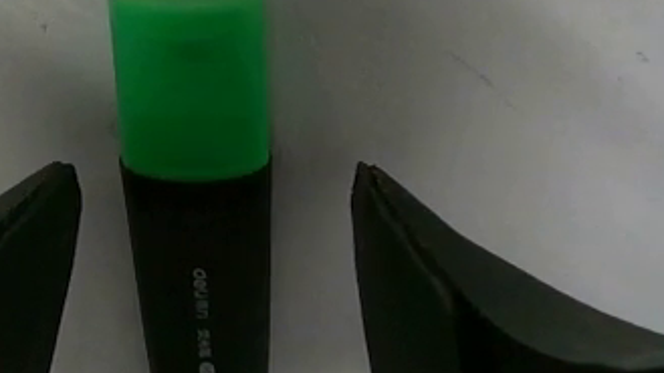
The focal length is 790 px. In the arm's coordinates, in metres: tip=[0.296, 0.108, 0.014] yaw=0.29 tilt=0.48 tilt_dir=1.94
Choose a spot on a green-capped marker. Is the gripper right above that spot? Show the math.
Green-capped marker: pixel (190, 61)
Where the gripper would land: (213, 182)
Gap right in the image: about -0.002 m
Gap up in the image: about 0.027 m
Image right, in the arm's axes = (cos(yaw), sin(yaw)) = (cos(0.29), sin(0.29)) = (0.958, 0.286)
Image up, in the arm's axes = (-sin(yaw), cos(yaw)) = (-0.286, 0.958)
Move = gap right * image right + gap up * image up = -0.002 * (0.958, 0.286) + 0.027 * (-0.286, 0.958) = (-0.010, 0.025) m
New position = tip + move = (0.296, 0.108) + (-0.010, 0.025) = (0.286, 0.133) m
Distance to move = sqrt((-0.010)^2 + 0.025^2) = 0.027 m
Lined up (within 0.02 m)? 0.027 >= 0.02, so no
